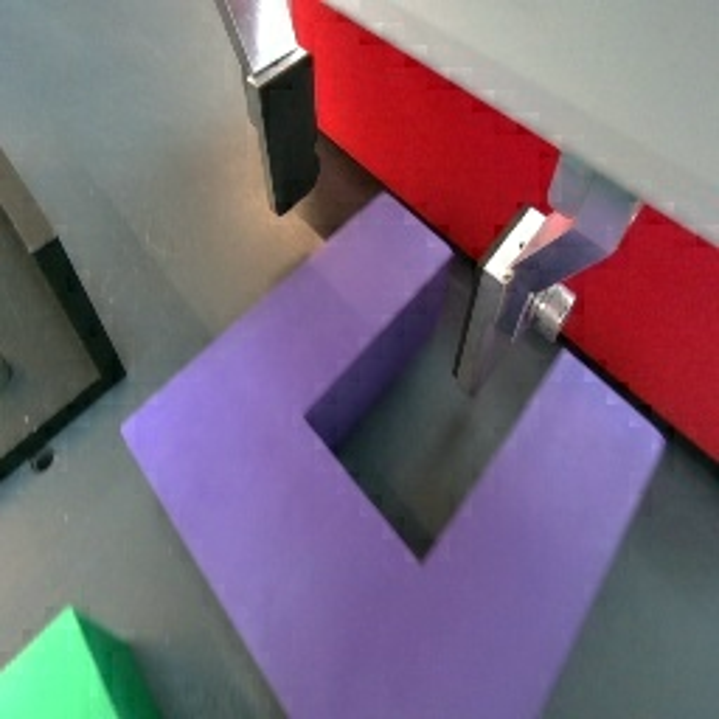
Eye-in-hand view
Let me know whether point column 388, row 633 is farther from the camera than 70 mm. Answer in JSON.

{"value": true}

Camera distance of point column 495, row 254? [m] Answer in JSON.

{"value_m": 0.111}

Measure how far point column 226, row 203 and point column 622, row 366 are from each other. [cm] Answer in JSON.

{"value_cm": 16.1}

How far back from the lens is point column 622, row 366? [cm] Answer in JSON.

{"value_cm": 14.7}

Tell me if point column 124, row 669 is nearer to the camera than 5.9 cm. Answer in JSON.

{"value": false}

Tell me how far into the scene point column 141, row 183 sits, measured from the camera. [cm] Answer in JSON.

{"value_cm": 19.4}

